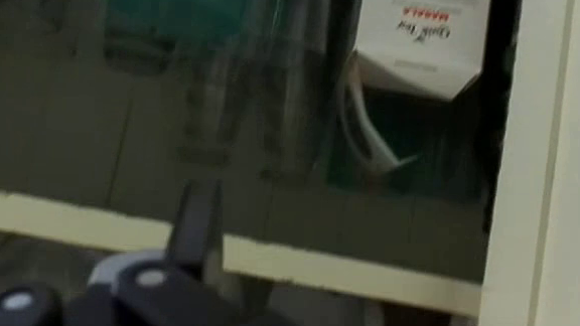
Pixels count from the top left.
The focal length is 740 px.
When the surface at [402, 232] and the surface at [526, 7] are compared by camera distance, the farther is the surface at [402, 232].
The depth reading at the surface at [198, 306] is 10.7 centimetres.
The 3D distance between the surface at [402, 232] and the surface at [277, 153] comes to 16.3 centimetres.
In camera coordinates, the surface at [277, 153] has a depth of 75.7 centimetres.
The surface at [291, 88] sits 74.9 centimetres from the camera.
